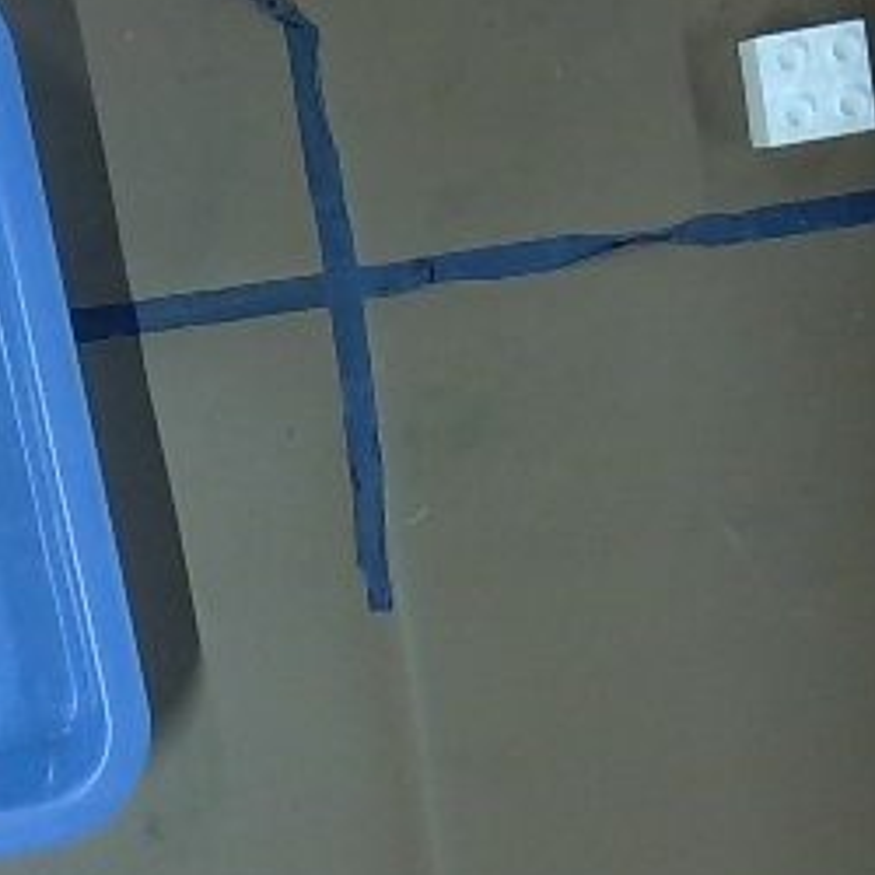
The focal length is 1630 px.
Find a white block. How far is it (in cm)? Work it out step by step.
Pixel: (810, 85)
Edge pixels: (747, 94), (871, 73)
Size in pixels = √((871 − 747)² + (94 − 73)²) = 126 px
Physical size ≈ 3.6 cm
Distance = focal length × physical size / size in pixels = 1630 × 3.6 / 126 = 46.6 cm
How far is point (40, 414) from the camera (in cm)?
46.6
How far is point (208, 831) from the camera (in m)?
0.513
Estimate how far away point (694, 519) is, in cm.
50.3
